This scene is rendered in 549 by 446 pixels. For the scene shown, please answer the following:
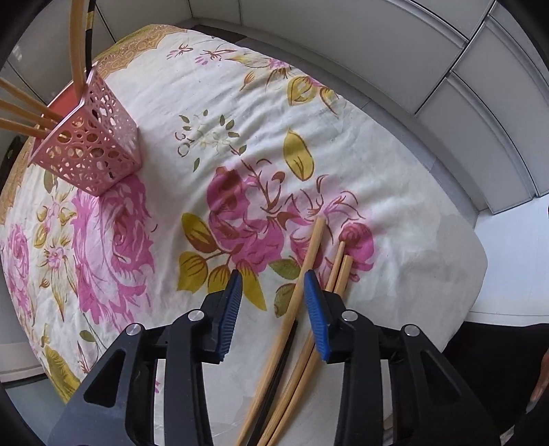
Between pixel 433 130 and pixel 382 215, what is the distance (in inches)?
20.93

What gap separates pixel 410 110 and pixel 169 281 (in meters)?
0.678

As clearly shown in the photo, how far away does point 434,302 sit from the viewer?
142mm

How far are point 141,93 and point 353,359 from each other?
324 mm

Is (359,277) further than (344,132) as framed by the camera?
No

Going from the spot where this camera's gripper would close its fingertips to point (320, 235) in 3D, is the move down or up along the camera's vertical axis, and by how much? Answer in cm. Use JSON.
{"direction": "up", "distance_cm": 2.7}

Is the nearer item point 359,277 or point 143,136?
point 359,277

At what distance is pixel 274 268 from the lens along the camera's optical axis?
15.3 centimetres

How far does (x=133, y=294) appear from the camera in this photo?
147 mm

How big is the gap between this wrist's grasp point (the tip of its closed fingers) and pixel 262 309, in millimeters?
33

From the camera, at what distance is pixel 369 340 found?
6.1 centimetres

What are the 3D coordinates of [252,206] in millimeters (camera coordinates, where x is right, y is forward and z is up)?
(-17, 163, 14)

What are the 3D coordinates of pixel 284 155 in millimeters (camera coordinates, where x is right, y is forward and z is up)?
(8, 171, 57)

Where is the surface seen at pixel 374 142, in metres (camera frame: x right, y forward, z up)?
(0.095, 0.175, 0.078)

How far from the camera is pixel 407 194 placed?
0.534 feet

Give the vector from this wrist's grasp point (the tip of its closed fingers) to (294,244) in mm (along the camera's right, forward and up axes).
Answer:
(15, 26, 20)

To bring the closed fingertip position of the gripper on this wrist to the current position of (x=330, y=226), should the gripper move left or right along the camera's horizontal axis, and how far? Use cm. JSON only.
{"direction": "right", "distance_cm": 4.3}

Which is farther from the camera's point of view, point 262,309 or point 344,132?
point 344,132

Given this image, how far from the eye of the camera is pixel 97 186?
153 mm

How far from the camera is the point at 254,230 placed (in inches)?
6.26

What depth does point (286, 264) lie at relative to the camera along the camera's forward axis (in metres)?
0.153

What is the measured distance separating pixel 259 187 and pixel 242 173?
0.019 m

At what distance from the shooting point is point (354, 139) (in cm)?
17.5

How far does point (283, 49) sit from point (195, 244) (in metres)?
0.834

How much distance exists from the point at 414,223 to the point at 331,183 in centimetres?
8.4
